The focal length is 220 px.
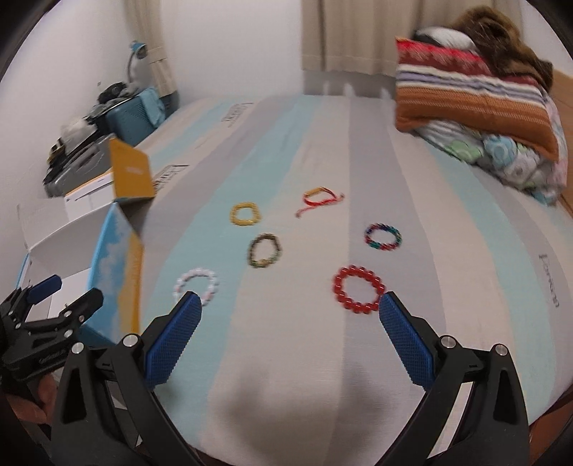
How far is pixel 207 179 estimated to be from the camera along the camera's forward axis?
0.533 m

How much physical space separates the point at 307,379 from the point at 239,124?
0.901m

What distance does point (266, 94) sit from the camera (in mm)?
1054

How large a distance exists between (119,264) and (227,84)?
1195 mm

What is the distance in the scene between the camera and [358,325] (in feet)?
0.839

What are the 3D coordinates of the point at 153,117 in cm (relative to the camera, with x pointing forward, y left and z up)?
(96.4, 80.6, 67.5)

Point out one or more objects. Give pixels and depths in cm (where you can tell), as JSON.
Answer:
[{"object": "bed", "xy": [286, 405], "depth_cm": 19.3}, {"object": "red bracelet", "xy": [358, 288]}]

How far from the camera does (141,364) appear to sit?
5.4cm

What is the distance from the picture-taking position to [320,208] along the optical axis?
41.8 cm

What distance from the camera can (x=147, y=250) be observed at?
1.187 ft

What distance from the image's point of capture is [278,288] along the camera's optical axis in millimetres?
301

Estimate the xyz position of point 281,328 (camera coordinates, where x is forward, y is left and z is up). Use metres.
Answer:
(0.260, 0.014, -0.119)

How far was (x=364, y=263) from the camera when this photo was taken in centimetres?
32.2

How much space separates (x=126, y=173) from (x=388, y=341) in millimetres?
528

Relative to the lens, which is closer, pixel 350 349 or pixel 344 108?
pixel 350 349

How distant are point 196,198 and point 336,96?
3.020ft

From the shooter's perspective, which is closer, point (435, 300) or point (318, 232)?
point (435, 300)

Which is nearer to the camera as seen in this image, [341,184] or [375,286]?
[375,286]
